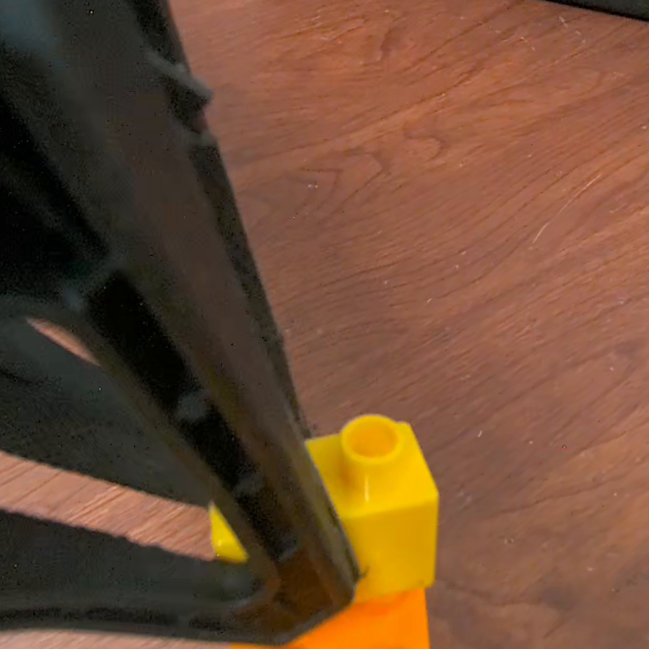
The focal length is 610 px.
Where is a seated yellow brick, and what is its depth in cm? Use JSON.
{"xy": [368, 461], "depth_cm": 8.8}
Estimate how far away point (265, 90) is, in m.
0.311
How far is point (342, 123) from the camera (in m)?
0.294
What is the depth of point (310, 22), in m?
0.358
